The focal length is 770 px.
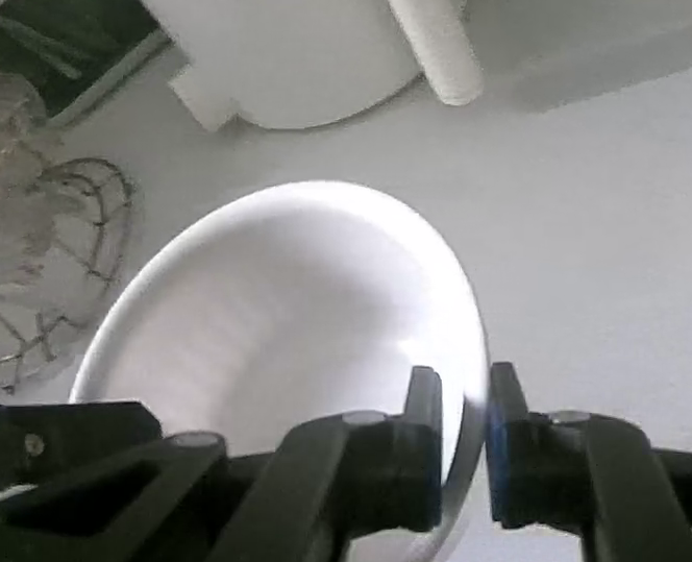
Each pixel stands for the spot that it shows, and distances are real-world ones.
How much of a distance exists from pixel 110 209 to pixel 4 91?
102 mm

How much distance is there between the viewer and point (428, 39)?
1.044 ft

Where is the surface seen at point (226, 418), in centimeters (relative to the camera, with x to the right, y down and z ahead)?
(-3.1, 3.5, 19.1)

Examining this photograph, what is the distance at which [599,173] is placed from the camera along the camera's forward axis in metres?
0.319

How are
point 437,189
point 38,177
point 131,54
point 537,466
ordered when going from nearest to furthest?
point 537,466 < point 437,189 < point 38,177 < point 131,54

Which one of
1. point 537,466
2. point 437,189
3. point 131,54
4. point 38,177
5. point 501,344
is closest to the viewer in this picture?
point 537,466

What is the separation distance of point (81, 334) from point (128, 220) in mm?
76

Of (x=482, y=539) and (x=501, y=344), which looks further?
(x=501, y=344)

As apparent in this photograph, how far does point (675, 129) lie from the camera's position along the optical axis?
31.2cm

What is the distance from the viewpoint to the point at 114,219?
45.1 cm

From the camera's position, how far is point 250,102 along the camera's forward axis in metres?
0.403

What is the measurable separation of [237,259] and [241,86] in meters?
0.233

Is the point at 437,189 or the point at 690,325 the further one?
the point at 437,189

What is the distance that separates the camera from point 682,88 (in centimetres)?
32.0

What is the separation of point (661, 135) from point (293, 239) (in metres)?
0.211

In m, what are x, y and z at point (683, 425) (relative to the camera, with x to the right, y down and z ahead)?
(0.118, 0.054, 0.251)

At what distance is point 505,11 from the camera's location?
0.395 metres

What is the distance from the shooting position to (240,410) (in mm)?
191

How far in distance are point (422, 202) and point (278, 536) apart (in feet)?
0.964

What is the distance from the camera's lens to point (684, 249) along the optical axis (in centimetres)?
28.4

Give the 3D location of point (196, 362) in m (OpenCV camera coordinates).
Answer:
(-0.038, 0.021, 0.190)

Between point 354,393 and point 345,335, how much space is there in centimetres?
1.4

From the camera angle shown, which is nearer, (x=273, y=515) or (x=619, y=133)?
(x=273, y=515)
